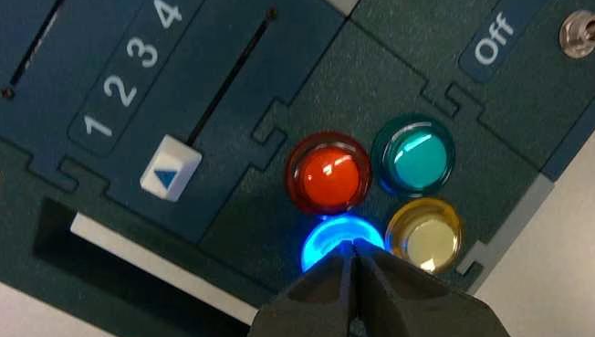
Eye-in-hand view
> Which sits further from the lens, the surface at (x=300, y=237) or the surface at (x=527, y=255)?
surface at (x=527, y=255)
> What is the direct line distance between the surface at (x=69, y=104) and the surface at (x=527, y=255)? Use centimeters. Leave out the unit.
27.4
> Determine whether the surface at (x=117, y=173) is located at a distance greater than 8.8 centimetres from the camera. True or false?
True.
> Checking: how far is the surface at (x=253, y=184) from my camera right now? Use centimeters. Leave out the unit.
14.7
